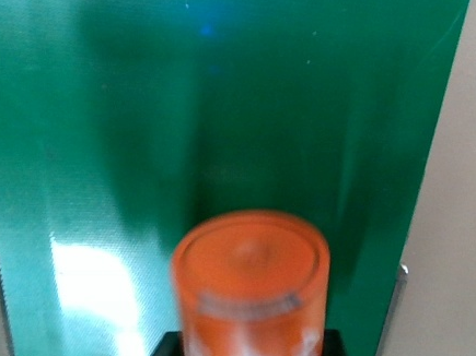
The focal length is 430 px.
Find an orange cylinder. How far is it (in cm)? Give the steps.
Pixel: (248, 269)
Endpoints: (183, 330), (323, 330)
Apparent span = 323 - 183 = 140 px
Physical span: about 4.3 cm
Distance from the camera = focal length * physical span / apparent span = 430 * 4.3 / 140 = 13.2 cm
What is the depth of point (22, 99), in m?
0.13
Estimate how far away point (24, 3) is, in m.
0.12
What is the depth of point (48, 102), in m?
0.13
